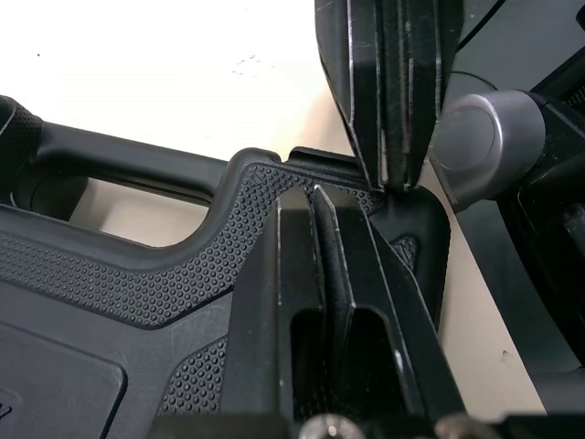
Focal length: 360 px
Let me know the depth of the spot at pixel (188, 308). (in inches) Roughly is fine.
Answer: 4 in, roughly.
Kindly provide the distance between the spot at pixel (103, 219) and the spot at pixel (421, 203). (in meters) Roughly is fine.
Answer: ~0.14 m
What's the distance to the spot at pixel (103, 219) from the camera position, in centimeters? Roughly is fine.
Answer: I'd estimate 17 cm.
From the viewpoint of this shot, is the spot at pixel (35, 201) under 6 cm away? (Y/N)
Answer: N
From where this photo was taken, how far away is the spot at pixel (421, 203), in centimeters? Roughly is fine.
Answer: It's about 10 cm away.
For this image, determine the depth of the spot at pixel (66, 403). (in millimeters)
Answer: The depth is 83 mm.
